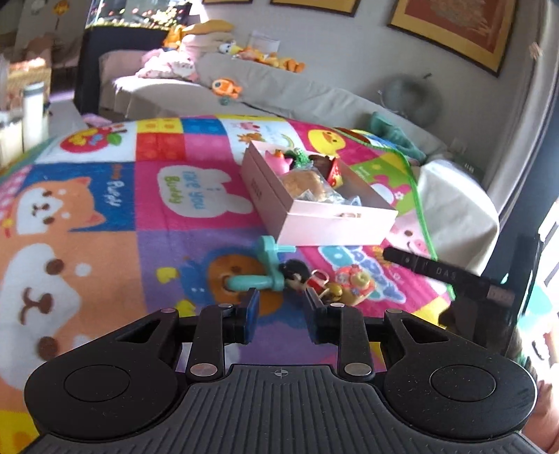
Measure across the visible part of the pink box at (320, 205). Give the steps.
Actual size ≈ 24.2 cm
Edges: (246, 186), (393, 224)
Apparent size = √((393 − 246)² + (224 − 186)²) = 152 px
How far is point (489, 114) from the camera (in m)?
0.915
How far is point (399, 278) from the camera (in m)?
0.359
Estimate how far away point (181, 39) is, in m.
1.673
